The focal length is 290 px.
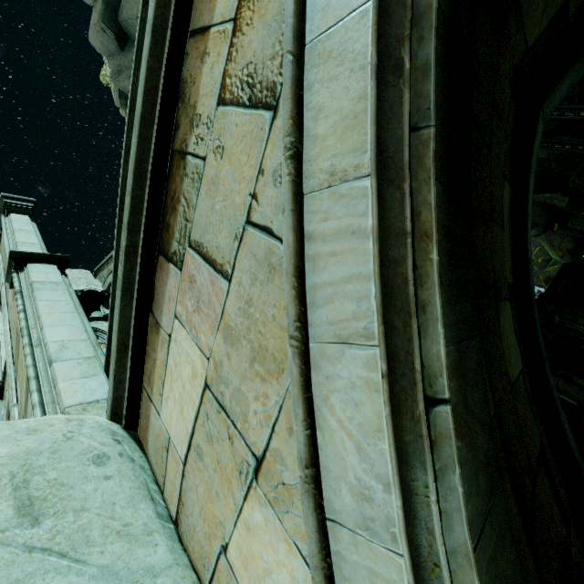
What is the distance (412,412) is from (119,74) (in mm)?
20515

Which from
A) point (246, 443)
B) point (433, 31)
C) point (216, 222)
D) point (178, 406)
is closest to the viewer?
point (433, 31)

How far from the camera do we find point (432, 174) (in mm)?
968

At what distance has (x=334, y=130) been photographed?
1.08 m

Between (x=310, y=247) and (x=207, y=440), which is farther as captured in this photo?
(x=207, y=440)

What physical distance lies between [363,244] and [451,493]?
83cm

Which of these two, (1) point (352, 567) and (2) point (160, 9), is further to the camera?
(2) point (160, 9)

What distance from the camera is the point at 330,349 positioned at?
1.08 m

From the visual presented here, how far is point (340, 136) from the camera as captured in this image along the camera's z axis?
106 cm

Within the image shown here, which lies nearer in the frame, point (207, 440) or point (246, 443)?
point (246, 443)

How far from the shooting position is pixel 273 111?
150 cm

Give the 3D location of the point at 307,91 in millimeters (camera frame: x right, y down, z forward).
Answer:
(64, -807, 1177)

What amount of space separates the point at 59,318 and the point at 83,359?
3.76ft

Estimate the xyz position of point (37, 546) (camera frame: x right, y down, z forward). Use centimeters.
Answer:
(-139, 139, 160)

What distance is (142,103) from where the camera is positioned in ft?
7.32

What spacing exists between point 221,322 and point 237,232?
558 millimetres

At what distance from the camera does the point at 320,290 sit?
3.67 ft

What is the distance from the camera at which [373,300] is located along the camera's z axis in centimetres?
97

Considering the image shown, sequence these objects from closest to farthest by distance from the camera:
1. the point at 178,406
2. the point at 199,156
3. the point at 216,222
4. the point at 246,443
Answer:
1. the point at 246,443
2. the point at 216,222
3. the point at 199,156
4. the point at 178,406

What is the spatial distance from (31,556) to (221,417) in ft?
3.84

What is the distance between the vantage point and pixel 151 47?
7.04ft

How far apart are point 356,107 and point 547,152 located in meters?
18.6

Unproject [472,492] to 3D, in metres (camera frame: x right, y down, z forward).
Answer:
(0.59, 0.66, 0.96)
